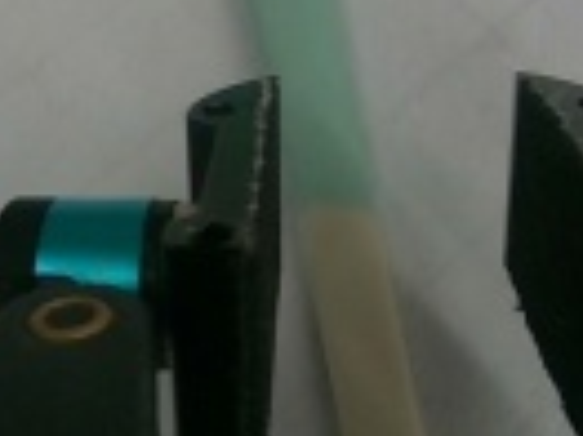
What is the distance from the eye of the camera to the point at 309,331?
4.69 inches

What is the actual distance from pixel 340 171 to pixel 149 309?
0.170 ft

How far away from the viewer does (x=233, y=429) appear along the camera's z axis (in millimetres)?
75

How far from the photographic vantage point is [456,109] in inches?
4.98

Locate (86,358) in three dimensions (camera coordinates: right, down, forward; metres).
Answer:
(-0.014, 0.009, 0.066)

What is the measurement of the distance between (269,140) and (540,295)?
29 millimetres

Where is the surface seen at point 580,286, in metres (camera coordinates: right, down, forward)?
(0.024, 0.006, 0.080)

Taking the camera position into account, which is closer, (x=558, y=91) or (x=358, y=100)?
(x=558, y=91)

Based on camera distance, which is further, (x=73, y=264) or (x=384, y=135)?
(x=384, y=135)

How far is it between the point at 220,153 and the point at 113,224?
0.011m

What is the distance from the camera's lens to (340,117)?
4.97 inches

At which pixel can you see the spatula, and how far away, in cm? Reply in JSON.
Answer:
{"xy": [291, 11], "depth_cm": 13.2}

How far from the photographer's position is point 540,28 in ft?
0.423

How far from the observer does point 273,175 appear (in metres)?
0.092

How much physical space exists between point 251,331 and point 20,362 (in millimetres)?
17

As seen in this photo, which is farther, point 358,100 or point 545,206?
point 358,100

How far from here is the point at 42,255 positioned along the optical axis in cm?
8.0

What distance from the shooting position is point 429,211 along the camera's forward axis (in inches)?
4.81
